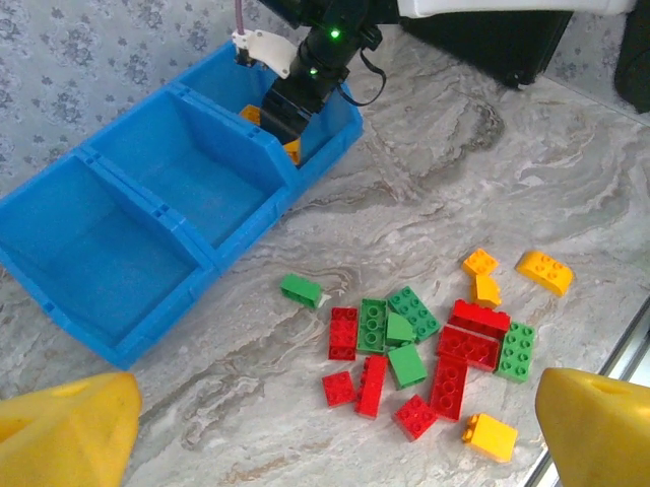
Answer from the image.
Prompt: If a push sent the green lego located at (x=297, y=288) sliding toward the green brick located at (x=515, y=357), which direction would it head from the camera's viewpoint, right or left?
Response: Right.

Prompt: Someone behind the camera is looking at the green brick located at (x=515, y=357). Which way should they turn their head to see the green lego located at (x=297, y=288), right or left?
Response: Left.

